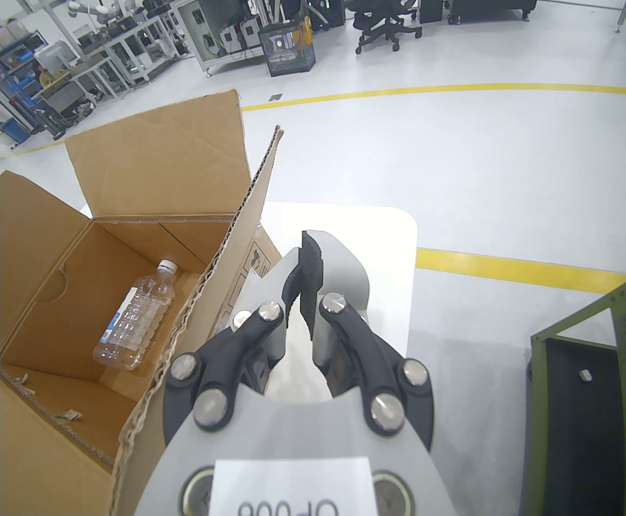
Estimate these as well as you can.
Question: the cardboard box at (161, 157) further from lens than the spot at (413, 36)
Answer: no

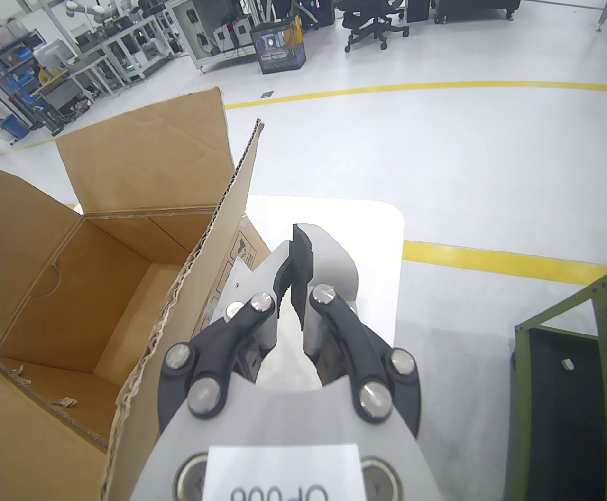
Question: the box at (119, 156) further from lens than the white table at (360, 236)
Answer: no

